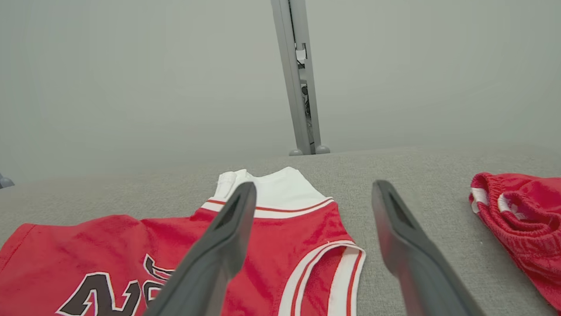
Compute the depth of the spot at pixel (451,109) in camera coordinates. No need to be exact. Around 664 mm.
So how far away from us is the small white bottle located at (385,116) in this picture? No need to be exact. Not visible.
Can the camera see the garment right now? Yes.
